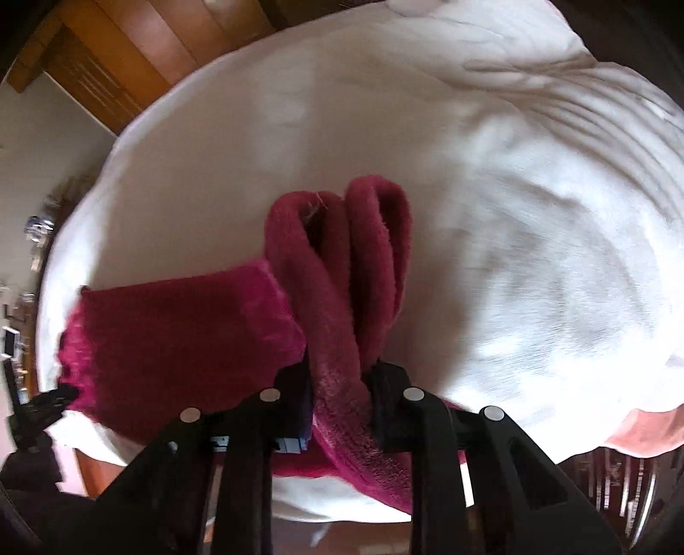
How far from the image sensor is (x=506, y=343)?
131 millimetres

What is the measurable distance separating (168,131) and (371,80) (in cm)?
44.2

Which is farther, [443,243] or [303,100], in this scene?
[303,100]

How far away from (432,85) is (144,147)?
63.2cm

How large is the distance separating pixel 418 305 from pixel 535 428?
0.493 ft

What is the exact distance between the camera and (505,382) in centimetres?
13.3

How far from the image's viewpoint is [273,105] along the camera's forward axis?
0.324 m

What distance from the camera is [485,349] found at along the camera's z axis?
136mm

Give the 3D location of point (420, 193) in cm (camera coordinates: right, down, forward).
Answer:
(5.6, -6.2, 17.2)

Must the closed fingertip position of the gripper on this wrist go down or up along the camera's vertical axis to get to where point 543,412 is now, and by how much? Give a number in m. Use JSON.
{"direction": "down", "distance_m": 0.064}

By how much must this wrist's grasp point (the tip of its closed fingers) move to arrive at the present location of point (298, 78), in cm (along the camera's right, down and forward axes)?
(-6.9, -37.4, 21.0)

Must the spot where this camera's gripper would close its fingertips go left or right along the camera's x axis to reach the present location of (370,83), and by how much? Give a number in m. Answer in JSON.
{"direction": "right", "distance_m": 0.044}

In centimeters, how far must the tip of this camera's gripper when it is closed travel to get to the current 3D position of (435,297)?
6.8

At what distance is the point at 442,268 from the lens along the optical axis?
0.510 feet

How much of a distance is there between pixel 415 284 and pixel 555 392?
140mm

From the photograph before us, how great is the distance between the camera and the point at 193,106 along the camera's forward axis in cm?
42.4

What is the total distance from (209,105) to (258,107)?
0.542ft

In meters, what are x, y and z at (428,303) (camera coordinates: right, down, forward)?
(0.054, 0.013, 0.155)

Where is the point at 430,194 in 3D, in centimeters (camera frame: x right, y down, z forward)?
(6.2, -6.1, 16.8)

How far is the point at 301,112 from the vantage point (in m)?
0.290

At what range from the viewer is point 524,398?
0.438 feet

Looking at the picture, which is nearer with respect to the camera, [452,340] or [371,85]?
[452,340]

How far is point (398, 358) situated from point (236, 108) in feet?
1.469

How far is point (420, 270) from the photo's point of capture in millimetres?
161
